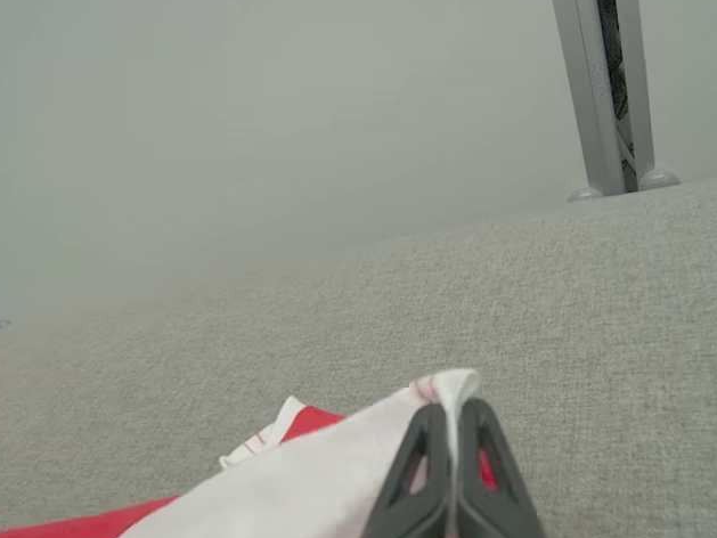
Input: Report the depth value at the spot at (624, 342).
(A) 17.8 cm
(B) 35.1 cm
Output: (A) 17.8 cm
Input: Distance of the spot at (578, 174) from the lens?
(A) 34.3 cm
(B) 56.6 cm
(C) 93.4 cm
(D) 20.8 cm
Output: (B) 56.6 cm
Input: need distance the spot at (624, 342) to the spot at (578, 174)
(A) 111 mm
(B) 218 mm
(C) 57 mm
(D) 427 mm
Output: (D) 427 mm
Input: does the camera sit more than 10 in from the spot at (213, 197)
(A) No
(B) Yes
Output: (B) Yes
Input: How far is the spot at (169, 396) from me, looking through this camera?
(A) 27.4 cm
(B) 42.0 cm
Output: (A) 27.4 cm
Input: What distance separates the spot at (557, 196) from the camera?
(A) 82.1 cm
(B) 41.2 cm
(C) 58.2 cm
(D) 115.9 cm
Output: (C) 58.2 cm
